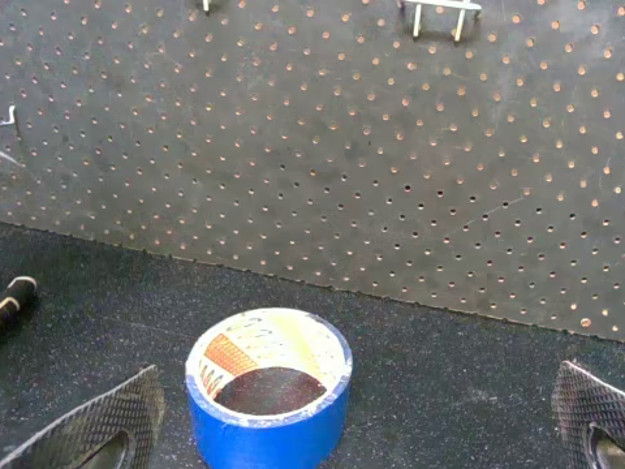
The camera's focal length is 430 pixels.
Measure the gap from the fingertips to the blue tape.
Answer:
13.4 centimeters
How far across, left or right, is the pegboard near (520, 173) from the jaws?
Answer:
Right: 11.6 centimeters
Gripper needs to go left or right to reach the tape roll?
Answer:
Left
